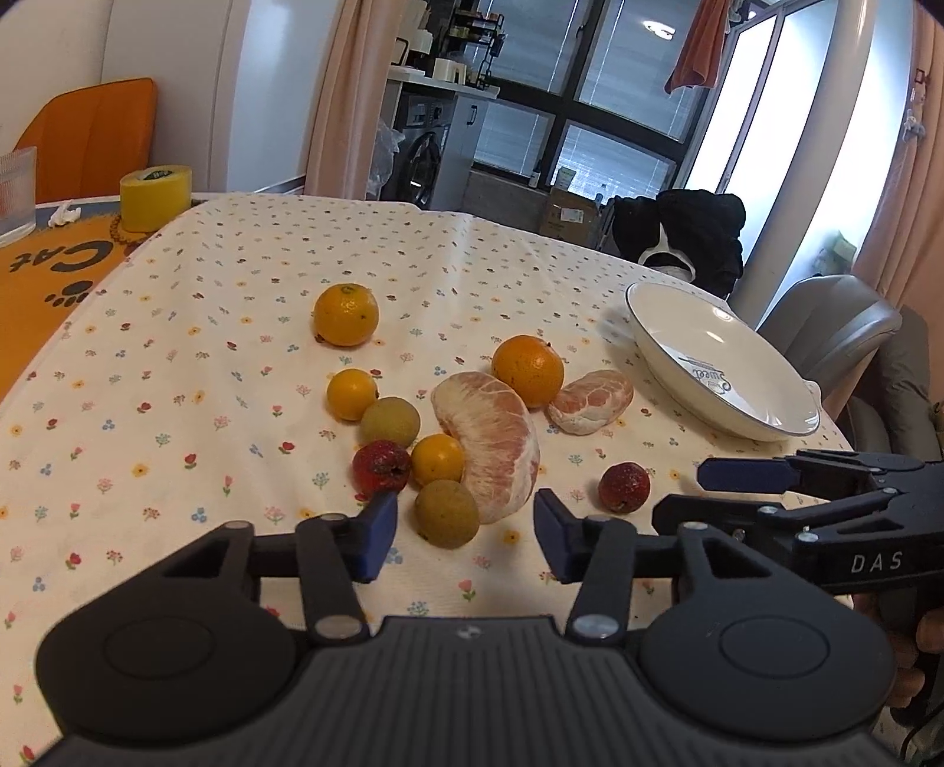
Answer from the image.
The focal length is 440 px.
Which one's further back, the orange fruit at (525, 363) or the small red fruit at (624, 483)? The orange fruit.
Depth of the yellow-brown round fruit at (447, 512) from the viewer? Approx. 16.4 cm.
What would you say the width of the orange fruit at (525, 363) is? Approx. 4.1 cm.
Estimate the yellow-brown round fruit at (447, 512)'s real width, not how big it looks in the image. Approx. 2.4 cm.
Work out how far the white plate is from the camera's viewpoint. Approx. 36.9 cm.
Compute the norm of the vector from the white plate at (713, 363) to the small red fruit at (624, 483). Approx. 24.2 cm.
